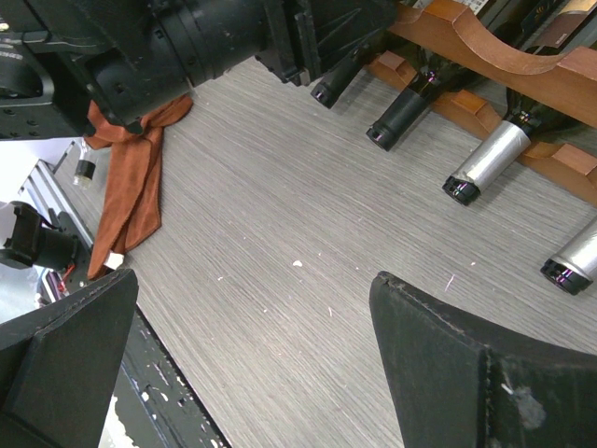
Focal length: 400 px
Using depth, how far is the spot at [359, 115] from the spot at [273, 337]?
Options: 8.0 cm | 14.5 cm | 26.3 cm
26.3 cm
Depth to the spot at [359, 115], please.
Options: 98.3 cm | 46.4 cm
46.4 cm
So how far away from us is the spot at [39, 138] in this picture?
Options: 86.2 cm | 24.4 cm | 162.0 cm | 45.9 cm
24.4 cm
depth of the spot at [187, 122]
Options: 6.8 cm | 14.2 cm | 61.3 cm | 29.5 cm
61.3 cm
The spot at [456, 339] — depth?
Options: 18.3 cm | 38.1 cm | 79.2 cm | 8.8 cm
8.8 cm
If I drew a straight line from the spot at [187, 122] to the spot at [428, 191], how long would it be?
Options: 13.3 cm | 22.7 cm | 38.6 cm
38.6 cm
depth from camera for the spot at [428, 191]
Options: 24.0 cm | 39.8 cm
39.8 cm
